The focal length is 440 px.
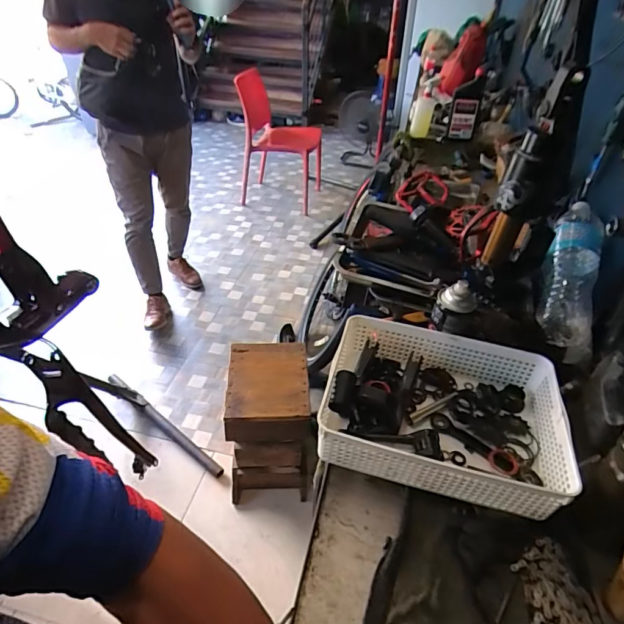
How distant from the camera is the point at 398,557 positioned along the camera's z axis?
1.766ft

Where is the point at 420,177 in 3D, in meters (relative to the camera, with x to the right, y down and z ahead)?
(0.260, -0.320, 1.044)

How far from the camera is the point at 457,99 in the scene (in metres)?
1.61

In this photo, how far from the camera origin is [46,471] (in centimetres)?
26.4

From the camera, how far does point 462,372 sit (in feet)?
2.44

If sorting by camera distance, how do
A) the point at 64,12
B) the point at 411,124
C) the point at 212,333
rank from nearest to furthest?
the point at 64,12, the point at 411,124, the point at 212,333

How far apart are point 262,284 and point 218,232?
0.58m

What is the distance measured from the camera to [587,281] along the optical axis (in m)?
0.82

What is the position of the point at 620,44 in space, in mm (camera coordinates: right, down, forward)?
(524, -454, 742)

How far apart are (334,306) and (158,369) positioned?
82.4 centimetres

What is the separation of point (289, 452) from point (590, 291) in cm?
94.1

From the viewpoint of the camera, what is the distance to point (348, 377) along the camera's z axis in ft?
2.13

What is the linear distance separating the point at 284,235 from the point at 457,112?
1365 millimetres

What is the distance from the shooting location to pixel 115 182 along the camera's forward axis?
1.83 meters

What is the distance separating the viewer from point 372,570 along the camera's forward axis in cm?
53.3

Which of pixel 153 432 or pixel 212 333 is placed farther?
pixel 212 333

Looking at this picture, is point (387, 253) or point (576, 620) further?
point (387, 253)

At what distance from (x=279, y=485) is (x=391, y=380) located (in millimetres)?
923

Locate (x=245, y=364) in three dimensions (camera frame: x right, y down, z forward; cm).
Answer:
(-21.4, 16.9, 141.4)

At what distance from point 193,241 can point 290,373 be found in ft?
5.21

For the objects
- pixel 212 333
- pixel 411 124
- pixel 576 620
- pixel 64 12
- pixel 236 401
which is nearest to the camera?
pixel 576 620

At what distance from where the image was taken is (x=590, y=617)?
0.49 metres
